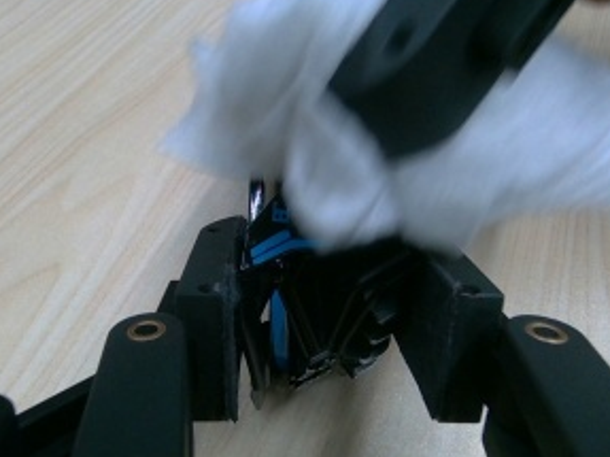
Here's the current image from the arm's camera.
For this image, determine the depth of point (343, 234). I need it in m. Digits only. 0.065
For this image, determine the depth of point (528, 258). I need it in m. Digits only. 0.152
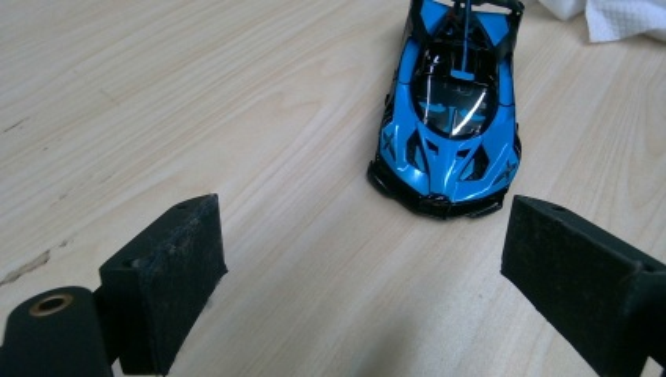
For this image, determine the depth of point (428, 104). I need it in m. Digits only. 0.169
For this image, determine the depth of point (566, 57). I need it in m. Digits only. 0.235
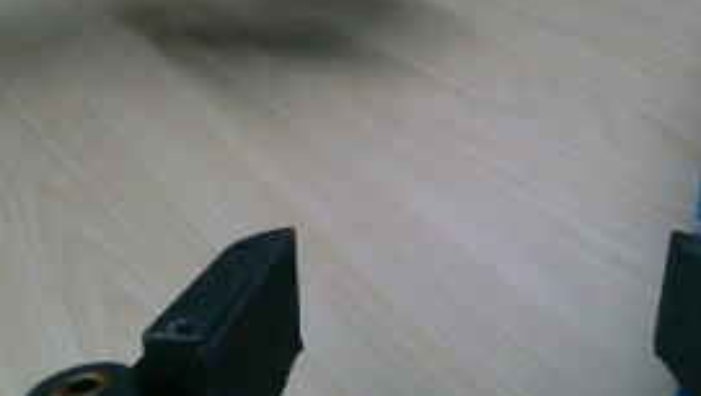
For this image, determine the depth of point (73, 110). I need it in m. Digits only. 0.297
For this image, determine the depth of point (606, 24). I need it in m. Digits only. 0.248
